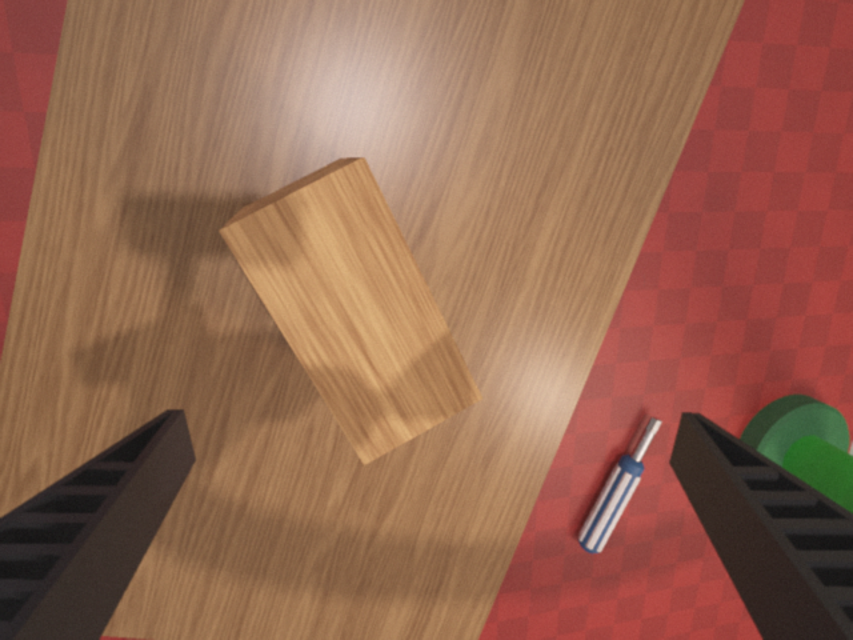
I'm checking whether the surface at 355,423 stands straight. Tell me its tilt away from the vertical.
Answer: ~90°
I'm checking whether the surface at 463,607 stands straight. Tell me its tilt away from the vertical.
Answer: ~90°
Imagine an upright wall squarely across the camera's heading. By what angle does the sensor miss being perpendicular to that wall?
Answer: ~21°
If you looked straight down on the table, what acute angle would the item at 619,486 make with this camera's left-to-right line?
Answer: ~66°
